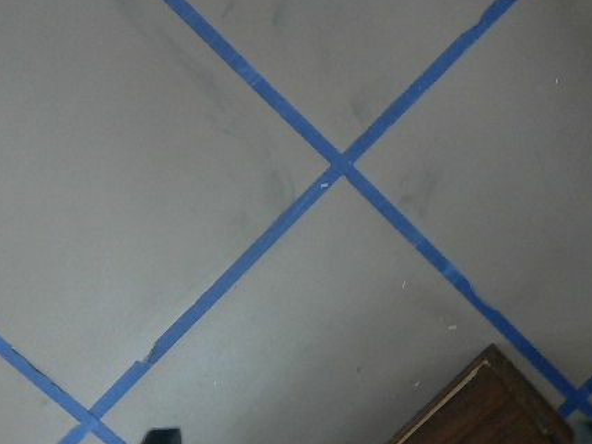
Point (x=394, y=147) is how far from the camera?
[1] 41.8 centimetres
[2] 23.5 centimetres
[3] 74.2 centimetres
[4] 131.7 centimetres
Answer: [1]
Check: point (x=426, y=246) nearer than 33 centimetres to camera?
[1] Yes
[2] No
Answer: [2]
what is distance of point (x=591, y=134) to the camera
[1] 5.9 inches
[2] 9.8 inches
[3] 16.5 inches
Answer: [3]
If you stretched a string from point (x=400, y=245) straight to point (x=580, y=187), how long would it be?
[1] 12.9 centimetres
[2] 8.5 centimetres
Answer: [1]
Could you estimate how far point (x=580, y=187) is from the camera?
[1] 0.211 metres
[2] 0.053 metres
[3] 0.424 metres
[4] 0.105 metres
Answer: [3]
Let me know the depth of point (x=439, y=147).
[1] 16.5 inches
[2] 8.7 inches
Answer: [1]
